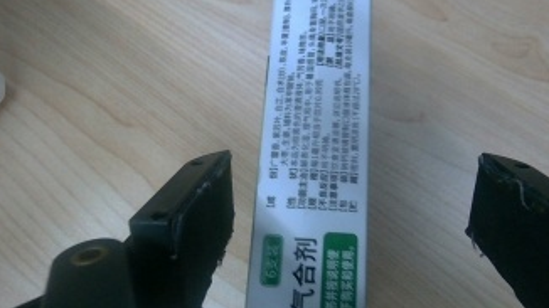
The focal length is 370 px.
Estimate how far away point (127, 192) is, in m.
0.180
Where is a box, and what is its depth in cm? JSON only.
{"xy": [319, 127], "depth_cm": 9.2}
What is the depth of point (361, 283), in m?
0.085
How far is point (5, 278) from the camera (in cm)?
16.9
